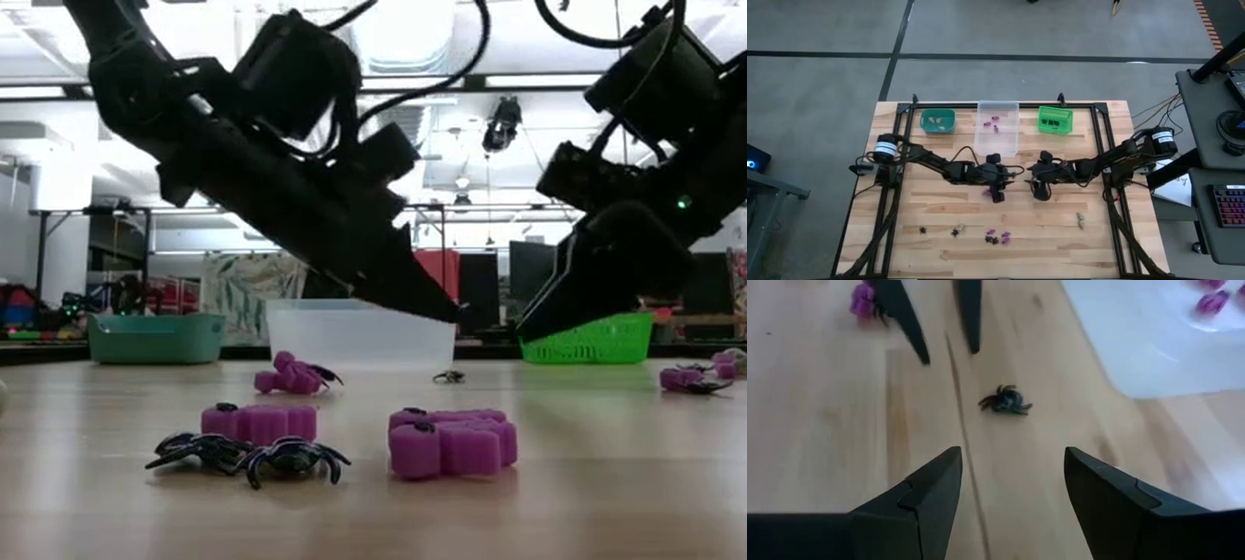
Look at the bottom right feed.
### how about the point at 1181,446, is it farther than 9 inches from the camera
no

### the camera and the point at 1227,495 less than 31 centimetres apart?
yes

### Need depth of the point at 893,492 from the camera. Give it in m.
Its depth is about 0.065 metres.

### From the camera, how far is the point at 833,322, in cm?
It's roughly 18.6 centimetres from the lens.

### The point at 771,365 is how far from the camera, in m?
0.162 metres.

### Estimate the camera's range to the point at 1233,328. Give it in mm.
Close to 228 millimetres.

